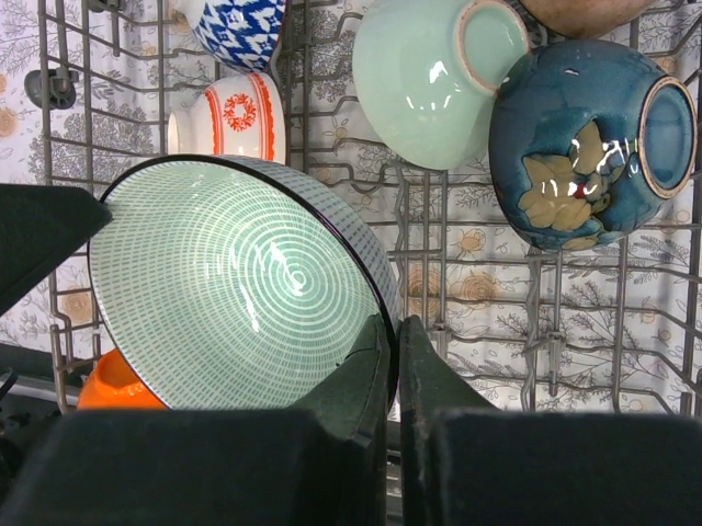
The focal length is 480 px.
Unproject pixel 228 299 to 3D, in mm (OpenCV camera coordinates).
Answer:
(-47, 14, 190)

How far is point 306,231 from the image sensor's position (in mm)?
170

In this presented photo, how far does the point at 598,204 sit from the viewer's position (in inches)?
8.96

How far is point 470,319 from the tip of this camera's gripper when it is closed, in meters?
0.225

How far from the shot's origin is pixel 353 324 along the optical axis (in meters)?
0.170

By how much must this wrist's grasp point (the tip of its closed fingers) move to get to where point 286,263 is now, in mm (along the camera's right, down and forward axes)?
(-38, -20, 33)

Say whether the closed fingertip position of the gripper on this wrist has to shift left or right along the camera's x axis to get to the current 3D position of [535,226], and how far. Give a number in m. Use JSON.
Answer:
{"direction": "right", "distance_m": 0.088}

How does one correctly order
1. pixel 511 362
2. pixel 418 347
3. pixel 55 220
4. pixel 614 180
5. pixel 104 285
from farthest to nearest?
1. pixel 511 362
2. pixel 614 180
3. pixel 104 285
4. pixel 55 220
5. pixel 418 347

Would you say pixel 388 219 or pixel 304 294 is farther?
pixel 388 219

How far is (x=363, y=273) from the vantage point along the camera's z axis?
0.401 feet

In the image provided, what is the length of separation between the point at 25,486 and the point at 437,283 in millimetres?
345

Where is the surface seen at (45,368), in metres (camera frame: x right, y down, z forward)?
(-0.319, 0.112, 0.528)

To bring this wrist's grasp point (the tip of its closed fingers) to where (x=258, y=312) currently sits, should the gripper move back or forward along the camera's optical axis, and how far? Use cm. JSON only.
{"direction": "forward", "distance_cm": 4.2}

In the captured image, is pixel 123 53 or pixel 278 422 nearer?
pixel 278 422

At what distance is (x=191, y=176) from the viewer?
15.4cm

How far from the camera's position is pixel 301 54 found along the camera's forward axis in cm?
39.6

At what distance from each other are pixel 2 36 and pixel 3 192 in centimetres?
50.3

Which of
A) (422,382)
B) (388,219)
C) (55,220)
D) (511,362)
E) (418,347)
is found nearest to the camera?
(422,382)

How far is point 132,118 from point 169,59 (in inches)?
2.60

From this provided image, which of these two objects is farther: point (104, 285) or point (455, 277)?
point (455, 277)

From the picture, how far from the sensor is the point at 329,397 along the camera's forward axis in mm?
84

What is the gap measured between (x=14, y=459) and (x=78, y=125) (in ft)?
1.012

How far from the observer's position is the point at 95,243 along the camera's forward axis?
16.4cm

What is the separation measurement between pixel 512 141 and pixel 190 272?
0.549ft

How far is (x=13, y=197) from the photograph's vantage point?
13.8 centimetres

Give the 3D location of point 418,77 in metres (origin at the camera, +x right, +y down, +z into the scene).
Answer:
(0.039, -0.105, 0.266)

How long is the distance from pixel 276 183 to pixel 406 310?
0.838 feet
